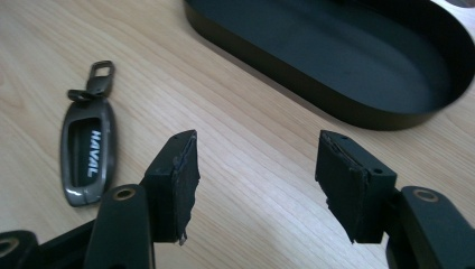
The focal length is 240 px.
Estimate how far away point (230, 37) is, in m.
0.225
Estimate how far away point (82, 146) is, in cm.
18.5
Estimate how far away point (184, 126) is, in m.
0.206
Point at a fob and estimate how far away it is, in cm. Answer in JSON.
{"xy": [89, 152], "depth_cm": 18.3}
